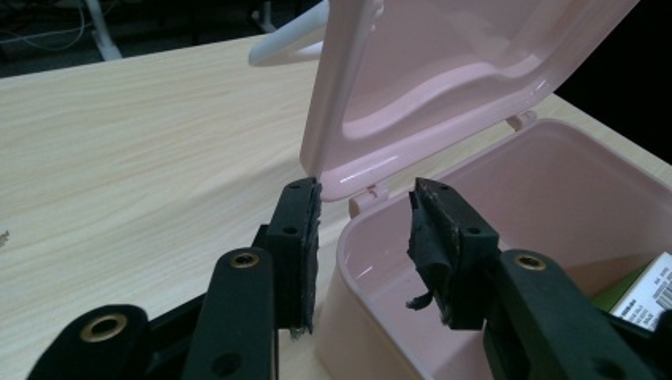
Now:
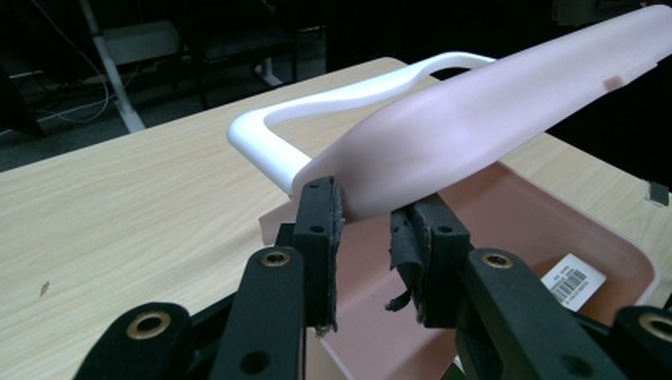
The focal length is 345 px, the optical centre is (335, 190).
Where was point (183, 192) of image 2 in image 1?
[182, 136]
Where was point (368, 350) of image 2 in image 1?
[407, 343]
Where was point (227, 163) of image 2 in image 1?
[235, 107]
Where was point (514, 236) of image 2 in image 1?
[589, 225]
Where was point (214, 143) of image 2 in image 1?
[220, 82]
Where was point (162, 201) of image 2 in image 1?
[156, 145]
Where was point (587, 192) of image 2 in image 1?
hidden
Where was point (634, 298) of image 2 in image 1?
out of view
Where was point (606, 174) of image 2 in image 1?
[651, 164]
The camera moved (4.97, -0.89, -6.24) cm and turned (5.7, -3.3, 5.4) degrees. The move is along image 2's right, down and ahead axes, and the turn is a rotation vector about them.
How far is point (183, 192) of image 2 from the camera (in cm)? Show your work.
Same point in image 1: (182, 136)
Lens distortion: small
Corrected for the turn = (182, 136) rotated by (-5.7, 3.3, -5.4) degrees = (204, 185)
Shift in x = 204 - 183 = 21 px
Pixels from centre = 204 - 335 = -131 px
Depth = (focal length · move right - pixels from centre · move ahead) / shift = (345 · 4.97 - (-131) · (-6.24)) / 21 = (1714.65 - 817.44) / 21 = 897.21 / 21 = 42.7 cm
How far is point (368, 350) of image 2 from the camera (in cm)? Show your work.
Same point in image 1: (407, 343)
Lens distortion: small
Corrected for the turn = (407, 343) rotated by (-5.7, 3.3, -5.4) degrees = (449, 380)
Shift in x = 449 - 368 = 81 px
Pixels from centre = 449 - 335 = 114 px
Depth = (focal length · move right - pixels from centre · move ahead) / shift = (345 · 4.97 - 114 · (-6.24)) / 81 = (1714.65 - (-711.36)) / 81 = 2426.01 / 81 = 30.0 cm
